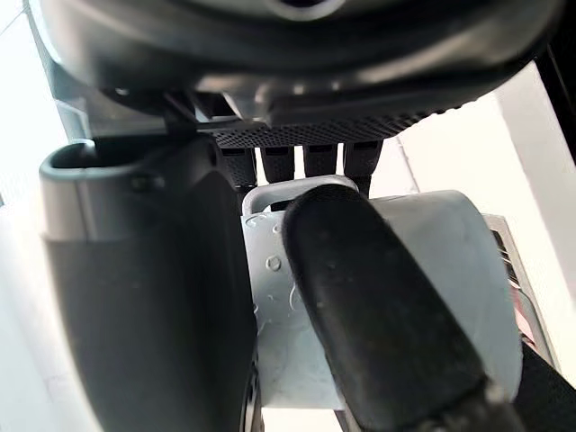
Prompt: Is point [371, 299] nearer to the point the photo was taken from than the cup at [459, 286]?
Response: yep

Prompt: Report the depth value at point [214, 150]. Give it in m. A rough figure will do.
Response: about 0.06 m

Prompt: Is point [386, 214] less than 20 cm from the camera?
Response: yep

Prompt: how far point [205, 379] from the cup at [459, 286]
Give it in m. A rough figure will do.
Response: about 0.06 m

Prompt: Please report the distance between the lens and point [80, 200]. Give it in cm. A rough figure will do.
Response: about 4 cm

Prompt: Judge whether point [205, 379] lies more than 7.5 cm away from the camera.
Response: nope

